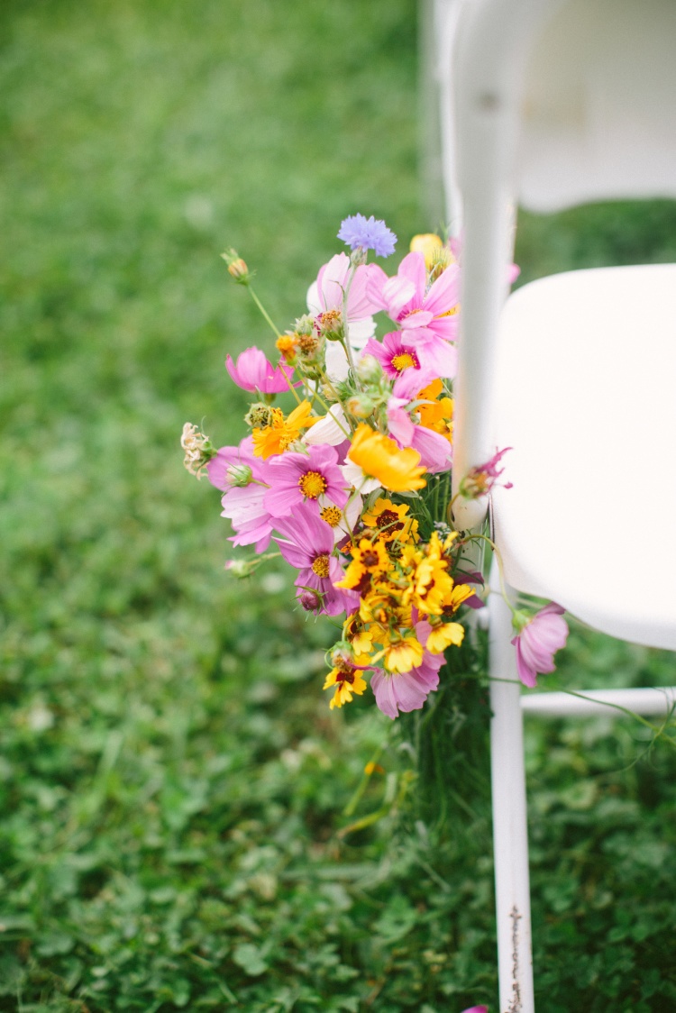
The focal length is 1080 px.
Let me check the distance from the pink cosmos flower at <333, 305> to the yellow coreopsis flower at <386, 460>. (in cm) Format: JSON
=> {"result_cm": 14.7}
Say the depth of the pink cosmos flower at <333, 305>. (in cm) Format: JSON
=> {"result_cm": 76.4}
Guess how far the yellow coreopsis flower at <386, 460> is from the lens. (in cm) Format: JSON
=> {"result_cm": 67.6}
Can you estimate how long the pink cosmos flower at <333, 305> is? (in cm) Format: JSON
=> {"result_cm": 8.9}
